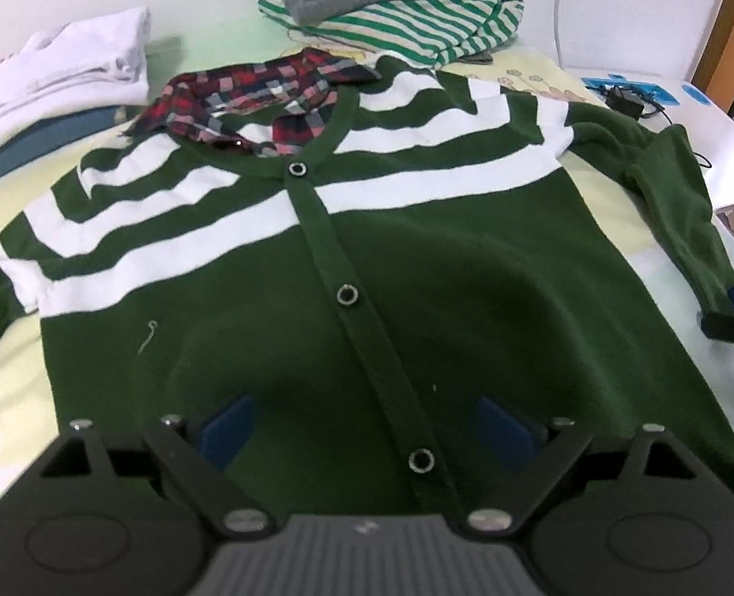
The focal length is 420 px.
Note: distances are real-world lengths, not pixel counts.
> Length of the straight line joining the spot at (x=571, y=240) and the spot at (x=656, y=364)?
9.5 centimeters
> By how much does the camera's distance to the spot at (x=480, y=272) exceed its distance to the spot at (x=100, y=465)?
15.5 centimeters
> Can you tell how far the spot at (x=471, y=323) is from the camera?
20.6 centimeters
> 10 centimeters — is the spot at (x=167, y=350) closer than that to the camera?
no
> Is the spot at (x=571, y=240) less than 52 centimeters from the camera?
yes
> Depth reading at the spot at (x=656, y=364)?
19.1 centimeters
